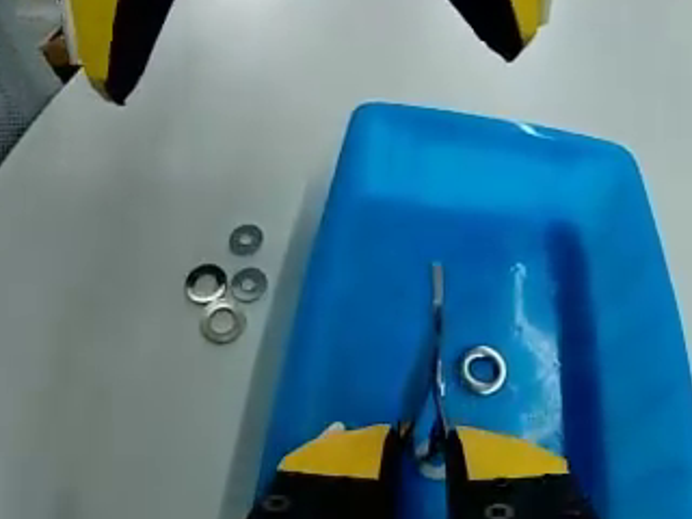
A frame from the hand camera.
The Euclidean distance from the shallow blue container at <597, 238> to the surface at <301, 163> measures 151 mm.
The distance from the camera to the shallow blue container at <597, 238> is 180 mm.
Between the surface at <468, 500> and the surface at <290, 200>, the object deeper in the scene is the surface at <290, 200>.
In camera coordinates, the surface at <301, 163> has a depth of 235 mm.
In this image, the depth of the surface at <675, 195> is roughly 222 mm.
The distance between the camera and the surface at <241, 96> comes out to 271 mm.
